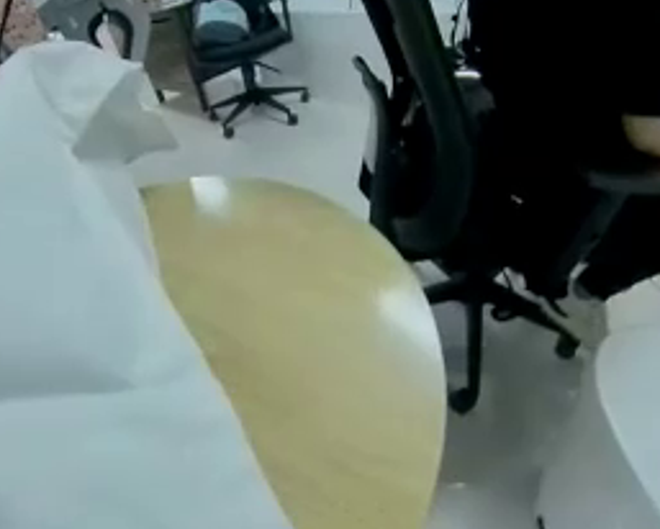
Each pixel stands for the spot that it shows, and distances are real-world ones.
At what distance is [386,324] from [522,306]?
84.5 centimetres

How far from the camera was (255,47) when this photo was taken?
212.9 centimetres

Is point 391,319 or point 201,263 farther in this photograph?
point 201,263

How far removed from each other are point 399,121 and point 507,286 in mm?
554

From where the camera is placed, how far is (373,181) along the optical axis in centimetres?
78.2

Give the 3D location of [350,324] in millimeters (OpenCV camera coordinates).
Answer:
(16, 46, 300)

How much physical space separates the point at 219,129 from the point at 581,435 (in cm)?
248.2

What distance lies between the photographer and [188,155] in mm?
2270

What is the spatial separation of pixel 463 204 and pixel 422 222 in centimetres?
9.1

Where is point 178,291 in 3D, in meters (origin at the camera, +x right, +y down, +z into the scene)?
(-0.138, 0.021, 0.341)

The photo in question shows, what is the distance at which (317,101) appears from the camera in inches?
101.57

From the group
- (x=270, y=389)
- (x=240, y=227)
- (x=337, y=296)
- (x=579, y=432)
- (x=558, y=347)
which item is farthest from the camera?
(x=558, y=347)

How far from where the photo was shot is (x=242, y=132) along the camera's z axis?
2384mm

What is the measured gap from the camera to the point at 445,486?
823mm

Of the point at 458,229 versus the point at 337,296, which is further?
the point at 458,229

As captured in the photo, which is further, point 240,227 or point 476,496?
point 476,496

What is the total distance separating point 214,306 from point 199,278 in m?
0.04

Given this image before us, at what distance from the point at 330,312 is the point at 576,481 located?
0.57 meters

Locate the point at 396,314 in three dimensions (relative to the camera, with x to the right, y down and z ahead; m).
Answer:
(0.052, 0.037, 0.304)

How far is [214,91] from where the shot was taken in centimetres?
289.0

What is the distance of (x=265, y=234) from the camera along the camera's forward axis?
39.7 centimetres

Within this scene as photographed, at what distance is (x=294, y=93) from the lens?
2648 millimetres

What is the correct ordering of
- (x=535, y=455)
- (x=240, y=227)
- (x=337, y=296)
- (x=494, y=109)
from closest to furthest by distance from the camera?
1. (x=337, y=296)
2. (x=240, y=227)
3. (x=494, y=109)
4. (x=535, y=455)
